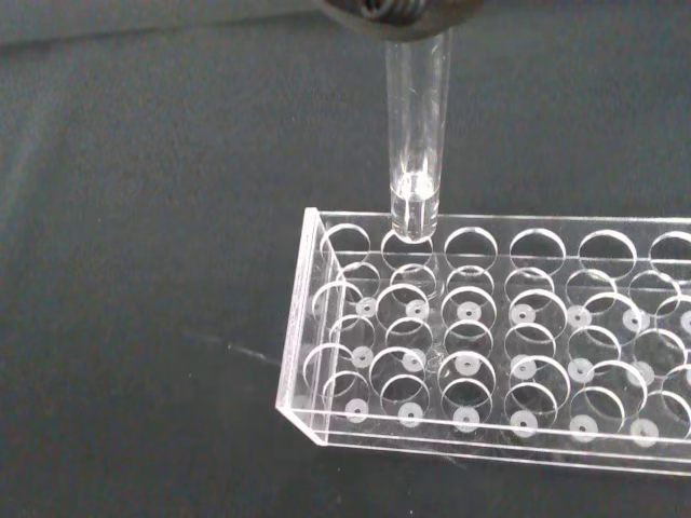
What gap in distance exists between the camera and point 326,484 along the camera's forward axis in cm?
28.5

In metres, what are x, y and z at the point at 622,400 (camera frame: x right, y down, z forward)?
(0.114, 0.059, 0.278)

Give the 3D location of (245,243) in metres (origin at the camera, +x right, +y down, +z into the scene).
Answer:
(-0.054, -0.009, 0.343)

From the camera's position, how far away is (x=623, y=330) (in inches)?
11.37

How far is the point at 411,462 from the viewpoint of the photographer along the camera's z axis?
11.15 inches

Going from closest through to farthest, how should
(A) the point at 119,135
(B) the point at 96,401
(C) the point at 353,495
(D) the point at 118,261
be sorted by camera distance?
(C) the point at 353,495
(B) the point at 96,401
(D) the point at 118,261
(A) the point at 119,135

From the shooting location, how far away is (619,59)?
13.96 inches

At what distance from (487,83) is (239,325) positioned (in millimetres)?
187

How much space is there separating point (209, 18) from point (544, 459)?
32.0cm

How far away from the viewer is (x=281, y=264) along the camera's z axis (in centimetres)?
33.4

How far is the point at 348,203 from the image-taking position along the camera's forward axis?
34.3 cm

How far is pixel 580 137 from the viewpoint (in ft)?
1.110

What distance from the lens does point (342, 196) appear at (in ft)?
1.133

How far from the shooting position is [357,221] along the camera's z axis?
0.259m

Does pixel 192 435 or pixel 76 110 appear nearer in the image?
pixel 192 435

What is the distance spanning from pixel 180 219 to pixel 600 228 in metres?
0.215

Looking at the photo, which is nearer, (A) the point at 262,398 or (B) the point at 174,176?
(A) the point at 262,398

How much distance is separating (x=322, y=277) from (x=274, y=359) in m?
0.066

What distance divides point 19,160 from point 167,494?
8.67 inches

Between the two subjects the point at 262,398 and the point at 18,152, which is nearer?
the point at 262,398

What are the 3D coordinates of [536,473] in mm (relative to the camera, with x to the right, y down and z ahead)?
(77, 88, 274)

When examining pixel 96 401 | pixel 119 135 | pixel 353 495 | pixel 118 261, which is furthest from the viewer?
pixel 119 135

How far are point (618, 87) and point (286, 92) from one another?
0.589ft
